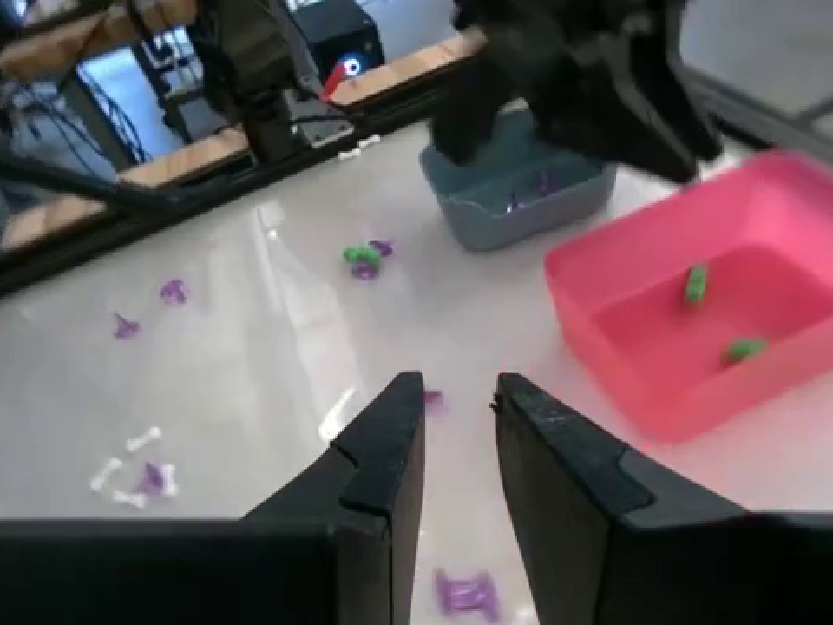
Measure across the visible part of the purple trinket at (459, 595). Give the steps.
Actual span ≈ 2.9 cm
Endpoints: (438, 594), (495, 598)
Span in pixels = √((495 - 438)² + (598 - 594)²) = 57 px
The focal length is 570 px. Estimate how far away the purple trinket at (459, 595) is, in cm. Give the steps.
Depth = focal length · actual span / span in pixels = 570 · 2.9 / 57 = 29.0 cm
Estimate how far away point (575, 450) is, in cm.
7.4
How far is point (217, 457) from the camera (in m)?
0.39
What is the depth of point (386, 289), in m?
0.47
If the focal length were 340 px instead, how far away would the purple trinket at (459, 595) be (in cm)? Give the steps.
Depth = focal length · actual span / span in pixels = 340 · 2.9 / 57 = 17.3 cm
